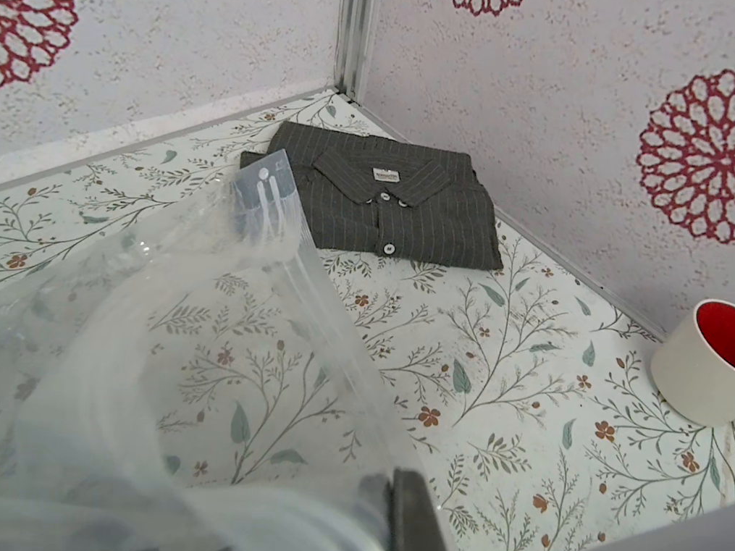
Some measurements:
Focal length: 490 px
farther of the surface at 421,354 and the surface at 298,112:
surface at 298,112
the white mug at pixel 728,366 distance to camera (millimetres):
399
Euclidean distance the surface at 298,112 to the surface at 143,318 (millimetres):
369
range to the surface at 213,403 (millimetres):
405
the surface at 143,318 distance from viewpoint (millimetres):
441
